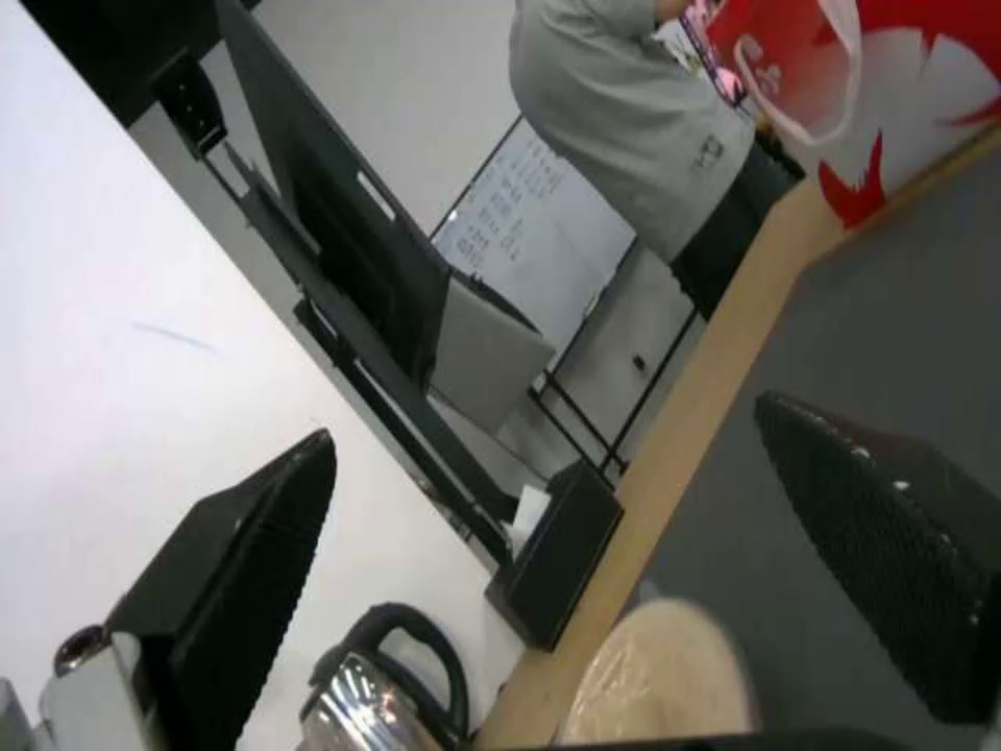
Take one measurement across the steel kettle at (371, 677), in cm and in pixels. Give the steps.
Physical size ≈ 20.0 cm
Opposite edges: (312, 677), (464, 677)
Size in the image = 464 − 312 = 152 px
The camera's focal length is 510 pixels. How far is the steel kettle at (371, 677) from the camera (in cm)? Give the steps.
Distance = focal length × physical size / size in the image = 510 × 20.0 / 152 = 67.1 cm
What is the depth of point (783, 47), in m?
0.551
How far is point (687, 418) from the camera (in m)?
0.796
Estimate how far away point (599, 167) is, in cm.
133.7
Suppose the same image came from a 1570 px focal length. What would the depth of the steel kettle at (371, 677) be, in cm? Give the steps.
Distance = focal length × physical size / size in the image = 1570 × 20.0 / 152 = 206.6 cm
